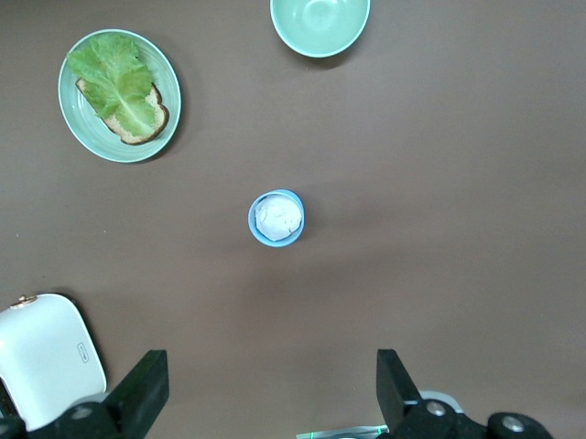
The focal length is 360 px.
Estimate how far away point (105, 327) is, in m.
0.68
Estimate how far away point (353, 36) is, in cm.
48.7
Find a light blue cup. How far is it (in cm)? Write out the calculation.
Pixel: (318, 27)
Edges: (276, 28), (363, 28)
Apparent size = 363 - 276 = 87 px
Real size: about 12.0 cm
Distance from the camera = focal length * real size / apparent size = 360 * 12.0 / 87 = 49.7 cm
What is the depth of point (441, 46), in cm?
52.1
